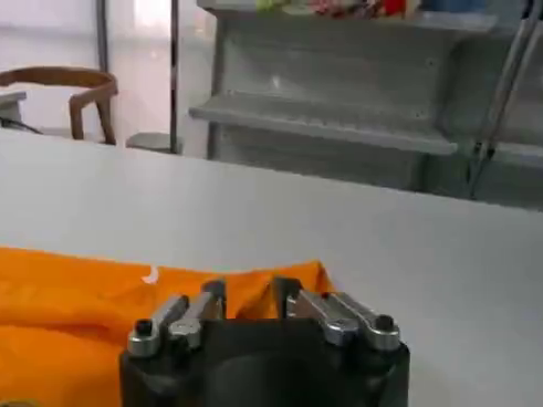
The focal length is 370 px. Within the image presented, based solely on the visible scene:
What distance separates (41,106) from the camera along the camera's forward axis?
1978 mm

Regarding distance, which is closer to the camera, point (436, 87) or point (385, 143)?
point (385, 143)

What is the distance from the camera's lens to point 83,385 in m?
0.208

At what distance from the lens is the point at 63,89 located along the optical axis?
6.284 feet

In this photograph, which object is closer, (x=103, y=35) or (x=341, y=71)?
(x=341, y=71)

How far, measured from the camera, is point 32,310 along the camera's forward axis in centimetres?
25.2

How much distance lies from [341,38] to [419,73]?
0.333 m

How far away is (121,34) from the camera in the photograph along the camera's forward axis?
181.9 centimetres

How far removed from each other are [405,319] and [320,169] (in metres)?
1.368

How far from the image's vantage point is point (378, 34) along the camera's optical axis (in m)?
1.434

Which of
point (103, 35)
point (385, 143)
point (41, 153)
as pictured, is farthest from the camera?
point (103, 35)

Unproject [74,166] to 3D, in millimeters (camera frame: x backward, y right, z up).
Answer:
(-527, -295, 56)

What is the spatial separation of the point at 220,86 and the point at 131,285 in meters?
1.433

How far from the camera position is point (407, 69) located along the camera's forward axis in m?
1.465

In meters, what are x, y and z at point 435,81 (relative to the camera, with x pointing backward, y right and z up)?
(-1.466, 0.628, 0.470)

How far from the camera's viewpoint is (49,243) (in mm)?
343

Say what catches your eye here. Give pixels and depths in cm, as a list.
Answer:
- shirt (244, 290): 30.7 cm

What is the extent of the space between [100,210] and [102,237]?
6.1cm
